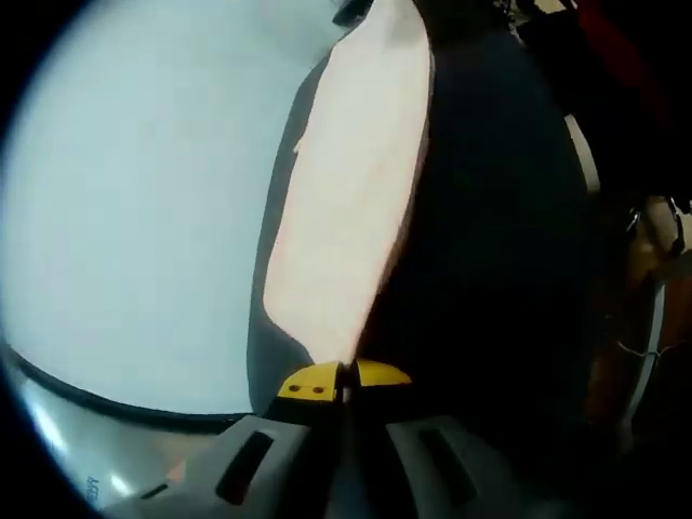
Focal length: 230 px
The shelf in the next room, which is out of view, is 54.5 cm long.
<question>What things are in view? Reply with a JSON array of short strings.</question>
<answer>["gripper with yellow fingertips", "pale cream-peach cloth-like piece", "white surface", "dark area", "thin pale cable or cord"]</answer>
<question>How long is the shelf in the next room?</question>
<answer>The shelf in the next room is 54.5 cm long.</answer>
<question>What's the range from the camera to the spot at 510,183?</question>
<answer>0.11 metres</answer>
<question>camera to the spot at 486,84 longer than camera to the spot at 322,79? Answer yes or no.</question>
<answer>no</answer>
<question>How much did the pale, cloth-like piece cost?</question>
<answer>Can't tell from the photo.</answer>
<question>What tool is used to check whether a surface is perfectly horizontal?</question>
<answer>A spirit level.</answer>
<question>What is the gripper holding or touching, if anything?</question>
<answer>Its yellow-tipped fingers appear to be at the near end of a pale, cream-peach piece that looks like cloth.</answer>
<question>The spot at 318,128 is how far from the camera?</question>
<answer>0.35 metres</answer>
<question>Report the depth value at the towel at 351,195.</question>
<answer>0.24 metres</answer>
